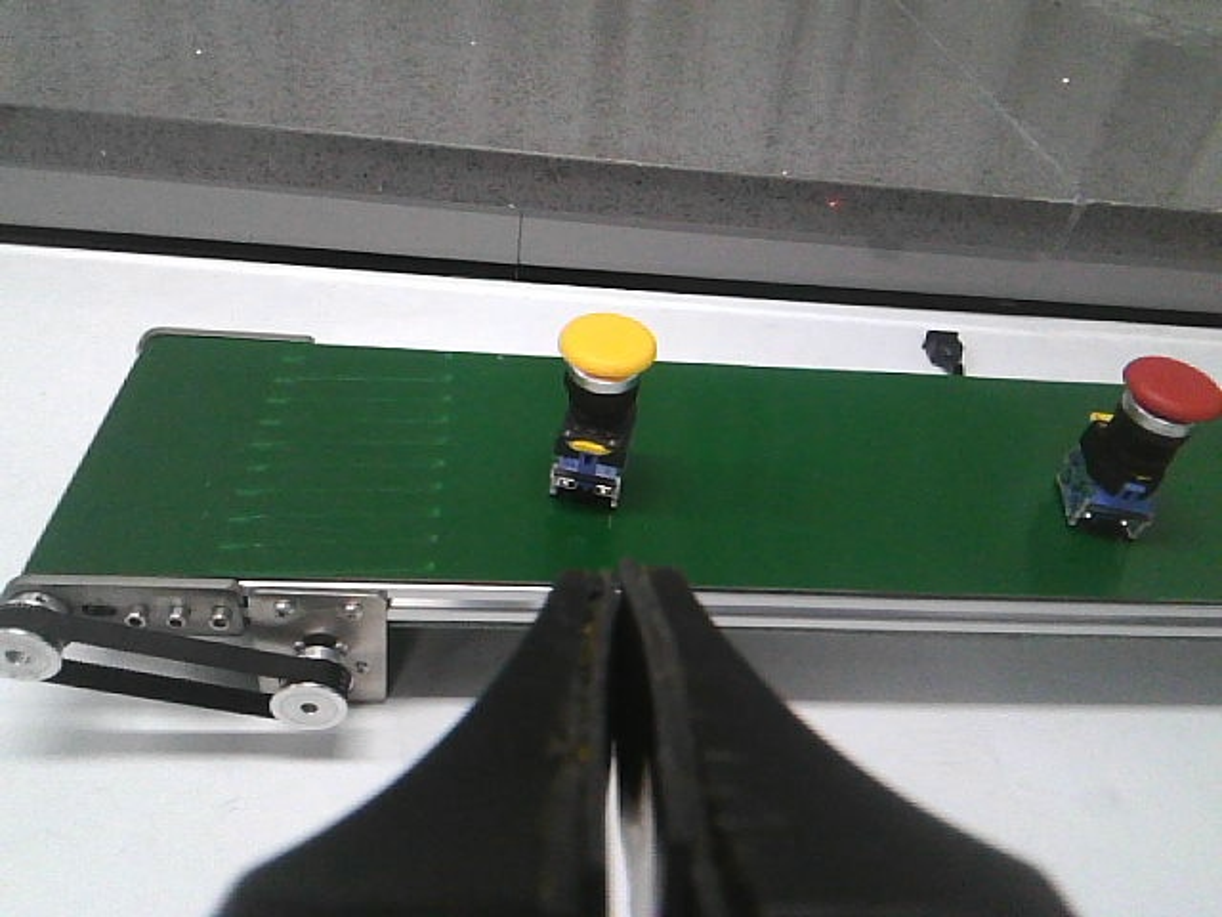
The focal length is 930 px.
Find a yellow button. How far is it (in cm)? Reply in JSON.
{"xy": [608, 344], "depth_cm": 35.2}
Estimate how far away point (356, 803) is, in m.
0.355
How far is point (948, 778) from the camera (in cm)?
39.0
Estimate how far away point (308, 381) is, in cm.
43.4
